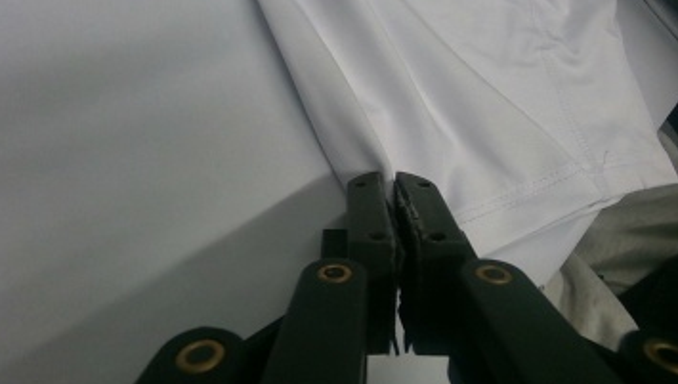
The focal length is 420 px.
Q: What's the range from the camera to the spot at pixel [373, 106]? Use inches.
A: 4.3 in
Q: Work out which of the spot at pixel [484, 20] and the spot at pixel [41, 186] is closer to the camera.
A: the spot at pixel [41, 186]
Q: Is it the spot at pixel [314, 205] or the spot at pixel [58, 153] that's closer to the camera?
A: the spot at pixel [58, 153]
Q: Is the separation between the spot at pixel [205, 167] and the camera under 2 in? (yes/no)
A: no
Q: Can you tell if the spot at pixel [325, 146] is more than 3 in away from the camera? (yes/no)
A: yes
